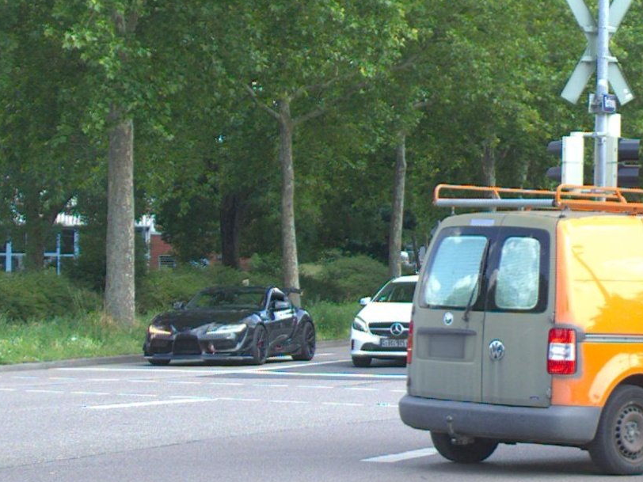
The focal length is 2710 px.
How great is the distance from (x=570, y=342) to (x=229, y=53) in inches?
1361

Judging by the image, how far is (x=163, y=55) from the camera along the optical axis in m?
50.7

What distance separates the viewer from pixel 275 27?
49869 millimetres

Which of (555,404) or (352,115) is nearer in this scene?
(555,404)

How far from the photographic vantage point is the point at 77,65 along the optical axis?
5622cm

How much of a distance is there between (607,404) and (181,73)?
33517 millimetres

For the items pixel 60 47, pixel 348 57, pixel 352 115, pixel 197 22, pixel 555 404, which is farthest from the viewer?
pixel 352 115

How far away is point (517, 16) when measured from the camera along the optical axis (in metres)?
62.4

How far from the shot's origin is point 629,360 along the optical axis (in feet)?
59.3

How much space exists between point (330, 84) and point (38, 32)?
1619cm

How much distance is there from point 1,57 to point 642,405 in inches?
1241

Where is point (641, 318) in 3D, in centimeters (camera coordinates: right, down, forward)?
(215, 51, 1821)

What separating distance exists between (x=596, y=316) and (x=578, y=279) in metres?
0.28

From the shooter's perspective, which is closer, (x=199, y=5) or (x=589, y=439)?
(x=589, y=439)

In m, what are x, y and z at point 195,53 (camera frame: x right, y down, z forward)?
(-2.42, -3.57, 51.86)

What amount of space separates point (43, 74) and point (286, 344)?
59.5 feet

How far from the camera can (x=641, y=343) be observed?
18.2 metres

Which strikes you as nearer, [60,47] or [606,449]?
[606,449]

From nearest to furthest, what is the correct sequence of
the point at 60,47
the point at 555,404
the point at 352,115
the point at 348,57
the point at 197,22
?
the point at 555,404, the point at 197,22, the point at 60,47, the point at 348,57, the point at 352,115

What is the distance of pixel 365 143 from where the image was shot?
68.3m

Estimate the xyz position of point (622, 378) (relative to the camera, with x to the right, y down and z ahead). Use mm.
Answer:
(2014, 916, 18142)

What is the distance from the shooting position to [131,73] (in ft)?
163

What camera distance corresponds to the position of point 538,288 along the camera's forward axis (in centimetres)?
1782
